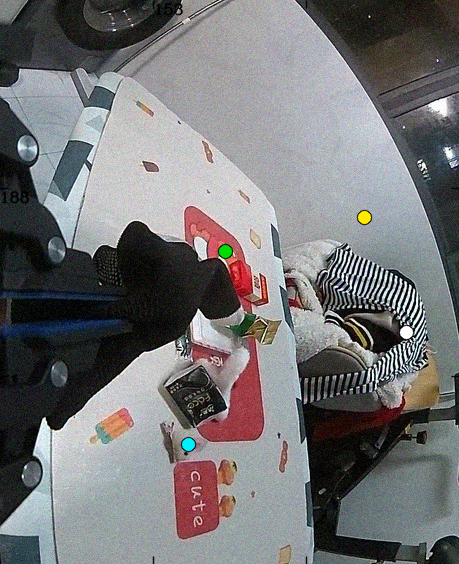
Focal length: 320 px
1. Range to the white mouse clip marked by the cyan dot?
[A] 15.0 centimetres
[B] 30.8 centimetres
B
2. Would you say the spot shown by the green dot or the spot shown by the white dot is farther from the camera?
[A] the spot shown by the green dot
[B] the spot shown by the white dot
B
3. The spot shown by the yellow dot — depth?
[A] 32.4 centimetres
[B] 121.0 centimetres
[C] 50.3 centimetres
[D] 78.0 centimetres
B
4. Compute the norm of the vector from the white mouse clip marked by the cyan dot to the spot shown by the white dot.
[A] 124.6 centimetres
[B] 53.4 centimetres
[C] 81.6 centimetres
C
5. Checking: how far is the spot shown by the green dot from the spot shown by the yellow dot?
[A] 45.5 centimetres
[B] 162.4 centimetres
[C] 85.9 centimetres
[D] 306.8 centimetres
C
